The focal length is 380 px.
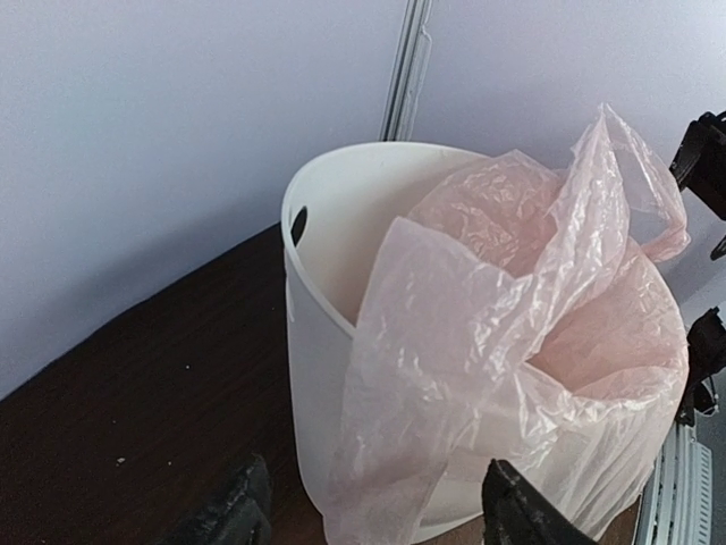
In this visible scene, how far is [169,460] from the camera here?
321 mm

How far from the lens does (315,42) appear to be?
0.520 metres

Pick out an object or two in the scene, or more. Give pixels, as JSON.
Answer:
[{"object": "bin", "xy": [312, 341]}, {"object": "bag", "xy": [499, 329]}]

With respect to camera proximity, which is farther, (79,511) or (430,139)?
(430,139)

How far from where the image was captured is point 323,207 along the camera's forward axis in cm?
23.3

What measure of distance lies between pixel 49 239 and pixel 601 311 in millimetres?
515

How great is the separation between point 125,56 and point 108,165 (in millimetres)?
124

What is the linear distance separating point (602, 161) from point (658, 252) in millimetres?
91

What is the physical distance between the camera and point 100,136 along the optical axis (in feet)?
1.054

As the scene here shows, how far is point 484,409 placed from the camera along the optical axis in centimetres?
10.3

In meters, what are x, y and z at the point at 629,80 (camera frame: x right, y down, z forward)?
(0.468, -0.373, 0.520)

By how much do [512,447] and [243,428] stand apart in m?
0.338

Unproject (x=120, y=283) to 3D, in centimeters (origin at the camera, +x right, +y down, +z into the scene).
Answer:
(-33.6, -0.2, 43.4)

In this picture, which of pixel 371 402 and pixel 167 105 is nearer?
pixel 371 402

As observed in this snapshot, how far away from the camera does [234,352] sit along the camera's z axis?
0.438m

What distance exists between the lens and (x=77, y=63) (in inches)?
10.04

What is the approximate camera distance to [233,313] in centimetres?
48.5

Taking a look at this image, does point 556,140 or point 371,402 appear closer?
point 371,402
